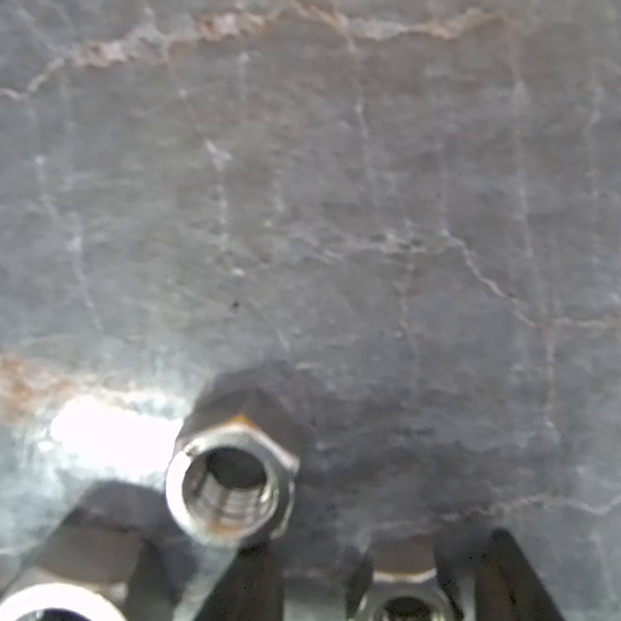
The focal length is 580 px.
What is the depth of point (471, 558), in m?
0.10
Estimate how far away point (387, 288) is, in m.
0.09
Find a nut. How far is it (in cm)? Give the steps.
Location: (234, 465)
Opposite edges: (219, 545), (247, 392)
Span in pixels = √((247 - 219)² + (545 - 392)²) = 156 px
Real span ≈ 2.4 cm
Depth = focal length · real span / span in pixels = 580 · 2.4 / 156 = 8.9 cm
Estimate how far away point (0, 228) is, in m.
0.08
